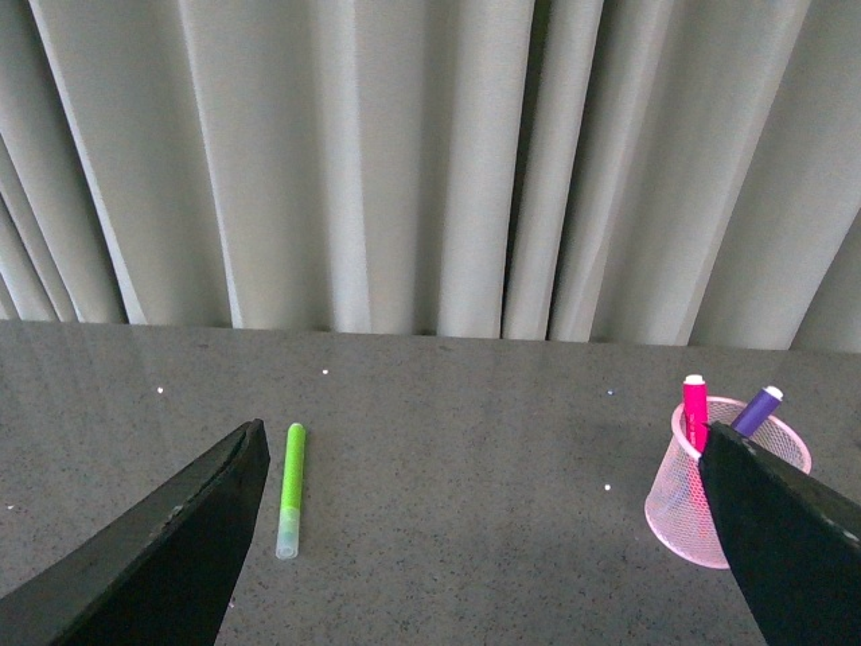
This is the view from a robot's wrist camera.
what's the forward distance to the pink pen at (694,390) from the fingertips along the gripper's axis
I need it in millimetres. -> 220
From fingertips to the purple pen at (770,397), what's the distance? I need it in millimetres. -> 354
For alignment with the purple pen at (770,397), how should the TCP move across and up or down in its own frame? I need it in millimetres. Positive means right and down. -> [229, 156]
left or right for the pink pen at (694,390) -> right
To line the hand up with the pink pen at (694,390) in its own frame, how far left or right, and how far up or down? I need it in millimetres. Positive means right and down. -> [173, 150]
